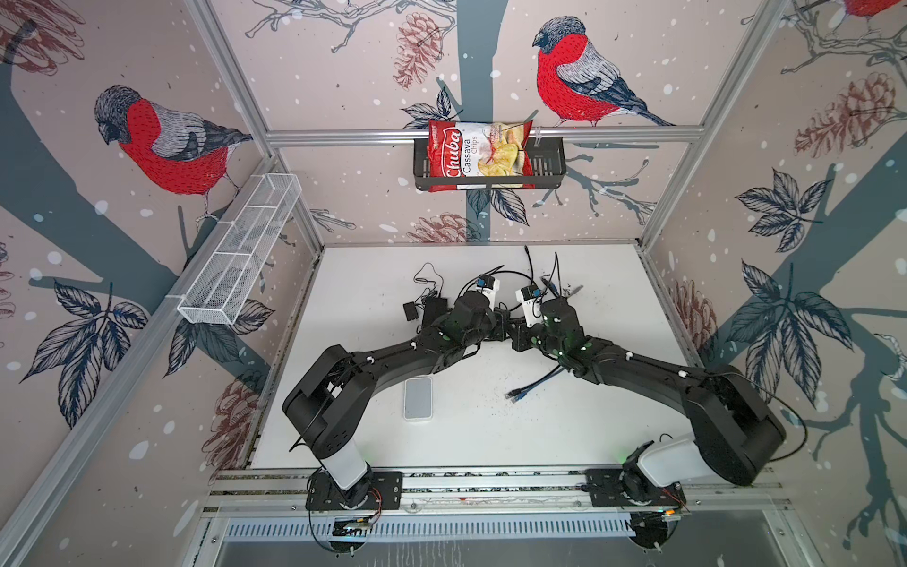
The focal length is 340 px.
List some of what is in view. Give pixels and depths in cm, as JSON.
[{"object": "thin black power cord", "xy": [428, 262], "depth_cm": 114.3}, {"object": "blue ethernet cable", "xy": [519, 396], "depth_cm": 87.8}, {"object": "red cassava chips bag", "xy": [498, 149], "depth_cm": 90.1}, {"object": "black power adapter", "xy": [410, 308], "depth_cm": 105.7}, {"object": "white grey flat device", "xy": [418, 393], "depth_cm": 87.2}]
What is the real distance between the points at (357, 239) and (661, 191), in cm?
106.8
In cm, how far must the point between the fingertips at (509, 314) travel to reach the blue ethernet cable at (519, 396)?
21.1
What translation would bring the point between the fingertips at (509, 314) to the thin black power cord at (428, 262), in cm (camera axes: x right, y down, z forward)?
-23.2, -14.1, 27.6
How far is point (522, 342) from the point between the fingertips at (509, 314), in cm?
10.4
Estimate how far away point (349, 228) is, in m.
1.25
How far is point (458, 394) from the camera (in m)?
0.89
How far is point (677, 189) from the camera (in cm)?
109.7
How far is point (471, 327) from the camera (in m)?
0.69
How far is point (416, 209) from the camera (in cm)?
120.0
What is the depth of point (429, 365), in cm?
61.3
